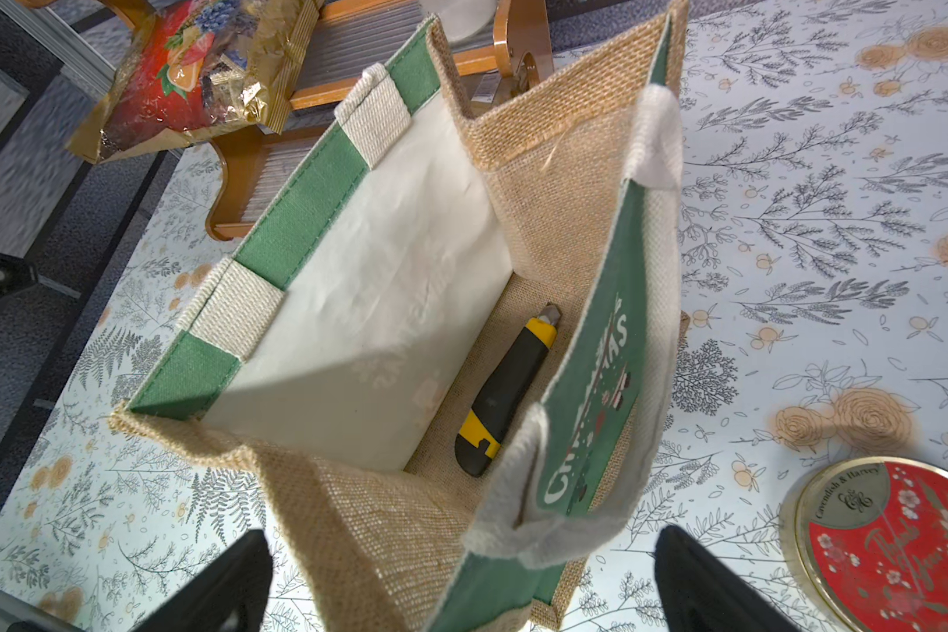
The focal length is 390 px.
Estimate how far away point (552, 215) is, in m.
0.235
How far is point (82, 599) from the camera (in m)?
0.435
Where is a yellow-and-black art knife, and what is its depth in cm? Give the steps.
Pixel: (504, 391)
Endpoints: (463, 470), (548, 304)
Size in the image = sqrt((548 - 463)^2 + (470 - 304)^2) = 186 px
Physical size ≈ 16.3 cm
Depth = focal length * physical size / size in the image = 390 * 16.3 / 186 = 34.2 cm
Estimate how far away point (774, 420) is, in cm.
28.9
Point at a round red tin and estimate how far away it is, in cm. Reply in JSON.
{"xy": [911, 555], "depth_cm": 21.4}
